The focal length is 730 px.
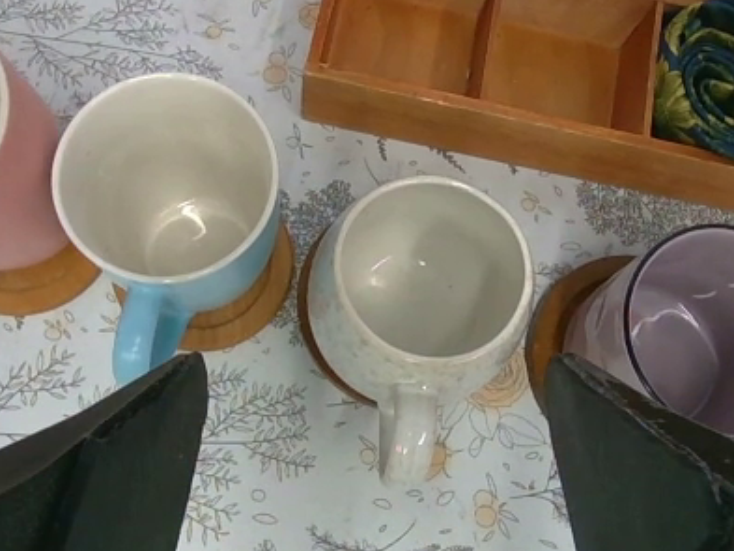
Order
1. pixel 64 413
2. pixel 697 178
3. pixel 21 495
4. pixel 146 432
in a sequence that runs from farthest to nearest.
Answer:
1. pixel 697 178
2. pixel 64 413
3. pixel 146 432
4. pixel 21 495

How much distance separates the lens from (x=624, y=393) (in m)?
0.117

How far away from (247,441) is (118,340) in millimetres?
112

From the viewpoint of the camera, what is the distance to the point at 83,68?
15.54 inches

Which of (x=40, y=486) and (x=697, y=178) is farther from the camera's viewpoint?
(x=697, y=178)

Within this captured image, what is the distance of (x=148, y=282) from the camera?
25.6cm

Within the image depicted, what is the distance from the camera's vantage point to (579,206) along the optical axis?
39.8cm

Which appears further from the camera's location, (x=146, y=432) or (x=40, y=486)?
(x=146, y=432)

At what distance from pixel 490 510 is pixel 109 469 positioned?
0.936 ft

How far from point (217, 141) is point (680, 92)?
0.221 m

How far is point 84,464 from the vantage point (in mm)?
90

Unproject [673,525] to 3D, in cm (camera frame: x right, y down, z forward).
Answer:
(3.6, 2.9, 8.4)

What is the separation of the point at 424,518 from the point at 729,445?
0.892 feet

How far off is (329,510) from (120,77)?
9.90 inches

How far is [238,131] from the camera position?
29.5cm

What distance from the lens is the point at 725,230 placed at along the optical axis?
29.7cm

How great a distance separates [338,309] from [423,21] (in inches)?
8.45

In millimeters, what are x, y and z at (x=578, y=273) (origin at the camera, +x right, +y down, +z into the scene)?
(109, -1, 378)

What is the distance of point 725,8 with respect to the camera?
0.364m

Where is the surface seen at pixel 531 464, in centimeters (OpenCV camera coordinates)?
(8.1, 9.3, 36.0)

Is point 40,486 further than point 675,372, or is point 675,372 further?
point 675,372

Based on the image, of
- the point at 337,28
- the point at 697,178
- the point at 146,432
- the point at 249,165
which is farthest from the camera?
the point at 337,28

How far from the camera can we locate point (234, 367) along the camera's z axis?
1.181 feet
